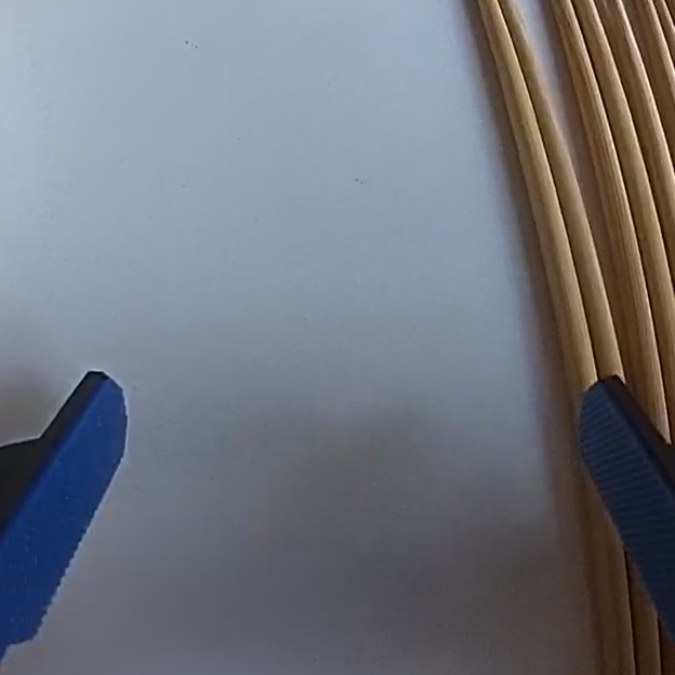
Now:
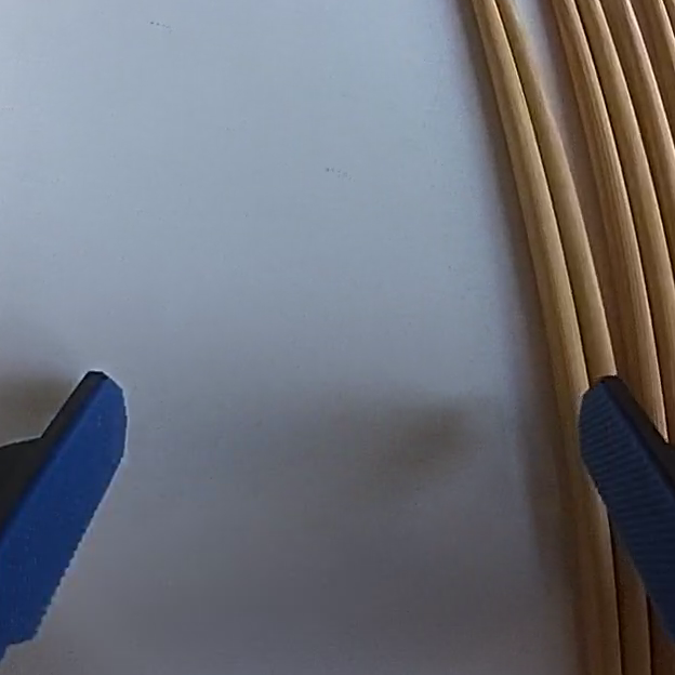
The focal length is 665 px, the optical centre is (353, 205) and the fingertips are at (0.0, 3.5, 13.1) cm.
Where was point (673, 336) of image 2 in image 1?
[672, 337]
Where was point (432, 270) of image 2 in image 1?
[437, 273]
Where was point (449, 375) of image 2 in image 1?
[453, 375]
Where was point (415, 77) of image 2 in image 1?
[428, 91]
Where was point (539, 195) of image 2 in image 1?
[548, 202]
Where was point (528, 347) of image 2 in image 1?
[537, 346]
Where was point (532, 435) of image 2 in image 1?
[546, 426]
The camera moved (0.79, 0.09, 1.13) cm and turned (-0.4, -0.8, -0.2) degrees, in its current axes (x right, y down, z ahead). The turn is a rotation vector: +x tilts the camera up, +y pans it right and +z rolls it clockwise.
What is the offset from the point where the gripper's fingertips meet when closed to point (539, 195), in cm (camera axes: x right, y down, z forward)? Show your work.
Match in image 1: (548, 202)
Lens distortion: too large to triangulate
Depth by eye ≈ 14.6 cm
Right of the camera = (x - centre x) × depth / focal length = (539 - 353) × 14.6 / 665 = 4.1 cm
Down from the camera = (y - centre y) × depth / focal length = (195 - 205) × 14.6 / 665 = -0.2 cm
From the fingertips = (right, down, depth) - fingertips = (4.1, -0.2, 14.6) - (0.0, 3.5, 13.1) = (4.1, -3.7, 1.5) cm
Would the fingertips close on that exact spot? no
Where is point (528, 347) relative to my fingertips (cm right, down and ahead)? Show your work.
Match in image 1: (537, 346)
Lens distortion: too large to triangulate
Depth by eye ≈ 13.6 cm
Right of the camera ≈ 3.7 cm
Down from the camera ≈ 3.0 cm
From the fingertips = (right, down, depth) - fingertips = (3.7, 3.0, 13.6) - (0.0, 3.5, 13.1) = (3.7, -0.5, 0.5) cm
Would the fingertips close on that exact spot? maybe
